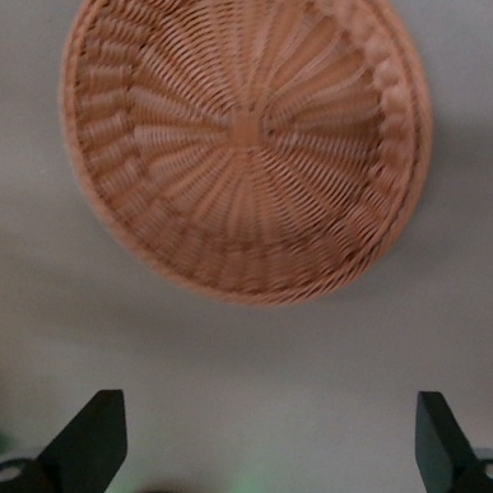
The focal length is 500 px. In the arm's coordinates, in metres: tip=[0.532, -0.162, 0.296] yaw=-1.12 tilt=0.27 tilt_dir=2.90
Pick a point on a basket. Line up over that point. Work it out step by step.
Basket: pixel (245, 117)
Where the gripper would land: (352, 181)
Gap right in the image ≈ -0.091 m
Gap up in the image ≈ 0.051 m
Image right, in the arm's axes = (cos(yaw), sin(yaw)) = (cos(-1.12), sin(-1.12)) = (0.436, -0.900)
Image up, in the arm's axes = (-sin(yaw), cos(yaw)) = (0.900, 0.436)
Move = gap right * image right + gap up * image up = -0.091 * (0.436, -0.900) + 0.051 * (0.900, 0.436) = (0.006, 0.104) m
Target = tip + move = (0.532, -0.162) + (0.006, 0.104) = (0.538, -0.058) m
Distance to move = sqrt(0.006^2 + 0.104^2) = 0.104 m
Already lined up (within 0.02 m)? 0.104 >= 0.02, so no
